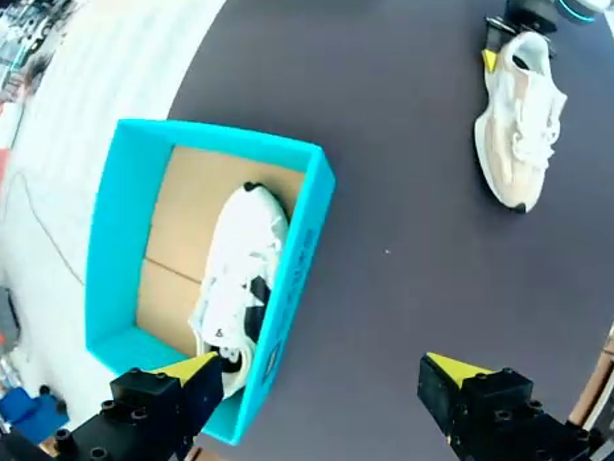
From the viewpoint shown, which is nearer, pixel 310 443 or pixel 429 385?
pixel 429 385

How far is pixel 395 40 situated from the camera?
374 millimetres

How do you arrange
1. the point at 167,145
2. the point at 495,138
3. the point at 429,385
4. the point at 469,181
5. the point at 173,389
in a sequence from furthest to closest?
1. the point at 167,145
2. the point at 469,181
3. the point at 495,138
4. the point at 429,385
5. the point at 173,389

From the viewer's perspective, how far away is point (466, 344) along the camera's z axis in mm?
352

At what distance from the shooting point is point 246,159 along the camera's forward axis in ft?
1.346

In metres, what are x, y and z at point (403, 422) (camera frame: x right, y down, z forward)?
(0.158, 0.318, 0.366)

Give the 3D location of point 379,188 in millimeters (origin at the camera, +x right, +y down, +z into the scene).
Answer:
(101, -60, 380)

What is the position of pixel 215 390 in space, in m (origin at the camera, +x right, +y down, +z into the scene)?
(-0.039, 0.066, 0.099)

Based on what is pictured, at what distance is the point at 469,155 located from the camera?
0.355 metres

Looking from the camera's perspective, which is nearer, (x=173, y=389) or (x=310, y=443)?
(x=173, y=389)

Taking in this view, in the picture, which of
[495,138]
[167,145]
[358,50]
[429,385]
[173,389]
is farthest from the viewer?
[167,145]

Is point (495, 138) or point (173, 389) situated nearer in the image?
point (173, 389)

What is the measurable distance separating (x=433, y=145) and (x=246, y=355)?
385mm

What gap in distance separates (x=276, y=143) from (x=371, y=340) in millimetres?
298

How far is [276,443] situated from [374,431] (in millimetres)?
184

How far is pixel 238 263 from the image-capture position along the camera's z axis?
328 mm

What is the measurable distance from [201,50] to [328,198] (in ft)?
1.312

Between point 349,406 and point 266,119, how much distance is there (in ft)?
1.559

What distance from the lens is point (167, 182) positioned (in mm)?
437

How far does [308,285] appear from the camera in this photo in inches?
15.63

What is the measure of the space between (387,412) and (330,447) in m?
0.128

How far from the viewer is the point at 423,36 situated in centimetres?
36.5

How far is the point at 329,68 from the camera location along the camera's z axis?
39.4 cm
